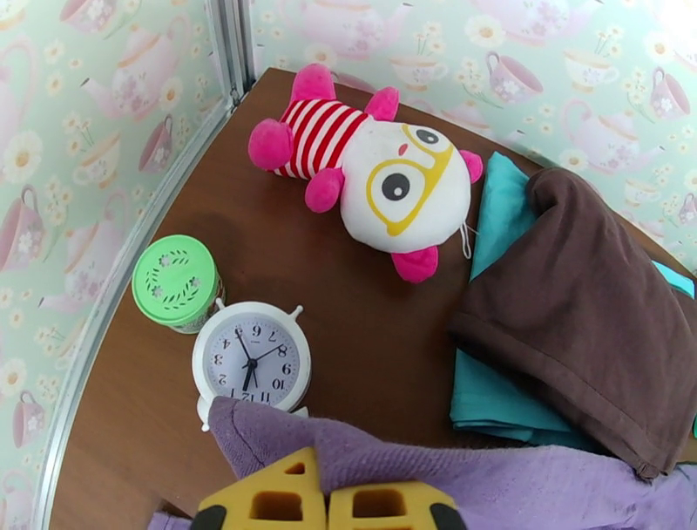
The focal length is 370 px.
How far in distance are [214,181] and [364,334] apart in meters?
0.201

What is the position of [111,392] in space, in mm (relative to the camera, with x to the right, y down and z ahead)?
(-190, 101, 258)

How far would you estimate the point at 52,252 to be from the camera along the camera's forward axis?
24.3cm

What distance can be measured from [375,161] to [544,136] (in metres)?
0.233

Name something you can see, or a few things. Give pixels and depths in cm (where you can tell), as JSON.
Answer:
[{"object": "teal cloth", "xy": [497, 391], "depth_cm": 26.2}, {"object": "trousers", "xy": [488, 485]}, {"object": "clock", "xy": [252, 358], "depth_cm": 25.0}, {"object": "brown garment", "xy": [583, 305], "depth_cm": 25.7}]

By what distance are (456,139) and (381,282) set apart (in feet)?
0.660

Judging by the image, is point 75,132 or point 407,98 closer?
point 75,132

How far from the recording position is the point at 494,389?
0.263 metres

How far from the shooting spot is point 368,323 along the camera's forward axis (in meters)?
0.298

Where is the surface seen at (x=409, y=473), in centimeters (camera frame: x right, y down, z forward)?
(1.6, 4.1, 6.7)

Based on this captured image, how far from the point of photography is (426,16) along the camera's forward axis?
0.275 m

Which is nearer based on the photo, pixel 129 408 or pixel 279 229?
pixel 129 408

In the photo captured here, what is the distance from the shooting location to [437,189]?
10.22 inches

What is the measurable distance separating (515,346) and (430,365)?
0.073 meters

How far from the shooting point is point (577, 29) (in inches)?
8.18

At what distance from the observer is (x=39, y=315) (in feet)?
0.791

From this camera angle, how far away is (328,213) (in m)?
0.331

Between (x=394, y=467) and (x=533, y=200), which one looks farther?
(x=533, y=200)
